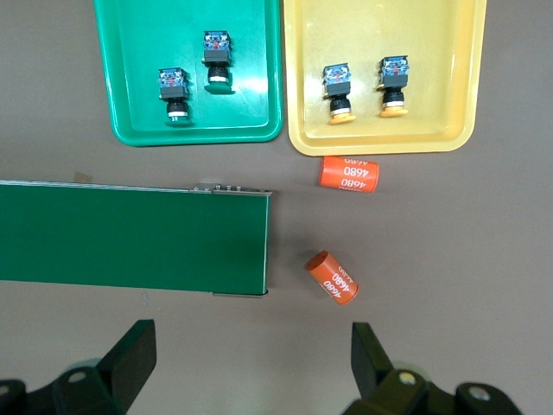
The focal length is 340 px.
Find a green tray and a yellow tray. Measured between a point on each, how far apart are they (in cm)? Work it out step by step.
Green tray: pixel (193, 137), depth ≈ 49.4 cm
Yellow tray: pixel (380, 145), depth ≈ 48.9 cm
Offset in the image plane ≈ 27.5 cm
Depth offset = 49.4 - 48.9 = 0.5 cm
Distance = √(offset in the image plane² + depth offset²) = √(27.5² + 0.5²) = 27.5 cm
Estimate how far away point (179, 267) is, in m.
0.486
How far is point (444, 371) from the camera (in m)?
0.598
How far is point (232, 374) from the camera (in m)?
0.614
